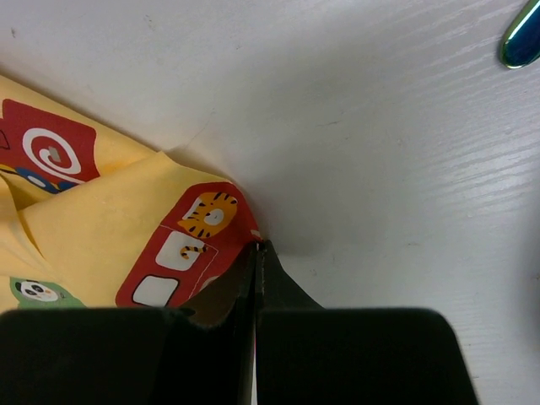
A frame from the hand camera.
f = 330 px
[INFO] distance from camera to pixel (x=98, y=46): 4.8 inches.
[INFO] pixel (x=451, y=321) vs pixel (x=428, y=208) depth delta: 0.9 inches.
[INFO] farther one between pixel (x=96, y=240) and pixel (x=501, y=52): Pixel (x=96, y=240).
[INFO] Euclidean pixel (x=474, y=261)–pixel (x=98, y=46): 6.5 inches.
